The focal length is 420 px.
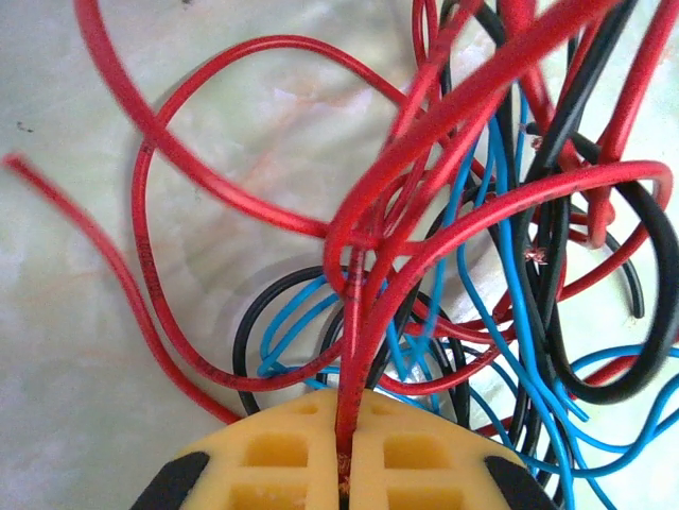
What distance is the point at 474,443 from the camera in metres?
0.067

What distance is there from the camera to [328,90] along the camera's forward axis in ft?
0.402

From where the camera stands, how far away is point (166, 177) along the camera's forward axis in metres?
0.108

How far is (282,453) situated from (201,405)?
1.65 inches

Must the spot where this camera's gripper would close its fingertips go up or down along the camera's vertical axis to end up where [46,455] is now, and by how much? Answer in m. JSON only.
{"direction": "down", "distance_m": 0.017}

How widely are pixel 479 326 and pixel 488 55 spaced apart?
9.0 centimetres

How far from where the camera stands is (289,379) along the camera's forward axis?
103mm

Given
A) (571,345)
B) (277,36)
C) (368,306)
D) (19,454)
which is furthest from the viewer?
(571,345)

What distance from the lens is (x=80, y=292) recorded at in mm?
101

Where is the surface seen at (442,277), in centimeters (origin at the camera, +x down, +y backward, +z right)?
(0.7, -12.9, 3.2)

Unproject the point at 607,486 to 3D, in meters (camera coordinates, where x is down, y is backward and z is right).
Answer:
(0.080, -0.143, 0.093)

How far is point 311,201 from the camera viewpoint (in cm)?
11.9

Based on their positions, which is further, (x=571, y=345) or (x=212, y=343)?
(x=571, y=345)

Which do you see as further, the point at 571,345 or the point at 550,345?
the point at 571,345

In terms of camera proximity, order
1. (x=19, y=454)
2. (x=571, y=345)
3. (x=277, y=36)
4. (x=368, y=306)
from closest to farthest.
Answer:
(x=368, y=306) → (x=19, y=454) → (x=277, y=36) → (x=571, y=345)

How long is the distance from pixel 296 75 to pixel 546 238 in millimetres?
82

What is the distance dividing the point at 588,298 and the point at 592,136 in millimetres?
58

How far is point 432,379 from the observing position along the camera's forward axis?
4.90 inches

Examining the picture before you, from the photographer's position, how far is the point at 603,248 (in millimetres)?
147

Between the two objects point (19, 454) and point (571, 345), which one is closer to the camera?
point (19, 454)

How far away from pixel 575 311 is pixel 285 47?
128 millimetres

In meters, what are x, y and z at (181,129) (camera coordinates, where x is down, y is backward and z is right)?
(-0.033, -0.110, -0.042)

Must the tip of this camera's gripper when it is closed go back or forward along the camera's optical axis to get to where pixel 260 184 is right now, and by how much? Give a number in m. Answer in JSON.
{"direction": "forward", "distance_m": 0.020}

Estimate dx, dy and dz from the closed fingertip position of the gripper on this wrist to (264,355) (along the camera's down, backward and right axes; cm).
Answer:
(-0.3, -1.6, -2.1)

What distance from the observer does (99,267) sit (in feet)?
0.337

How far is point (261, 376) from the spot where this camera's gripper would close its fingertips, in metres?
0.026

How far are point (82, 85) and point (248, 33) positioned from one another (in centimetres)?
4.6
